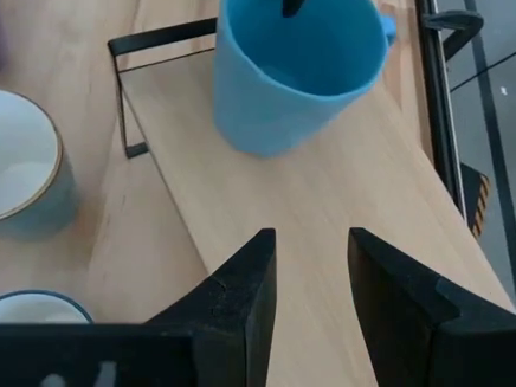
**Question:** Relative to my gripper, is the sloped wooden board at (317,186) on the left or the right?
**Answer:** The sloped wooden board is positioned to the gripper's right.

**Question:** How far forward along the tool axis does the sloped wooden board sit relative to the gripper's fingertips?
**Answer:** In the pointing direction, the distance still to close between the jaws and the sloped wooden board is 6.4 inches.

**Question:** In the direction the gripper is pointing, how far off is the blue mug?
**Answer:** The blue mug lies ahead of the gripper tips, along the gripper axis, by 7.1 inches.

**Question:** pointing at the blue mug: required horizontal and vertical move
**Answer:** Depth aside, aligning with the blue mug needs a move of 0.0 inches to the left and 1.3 inches up.

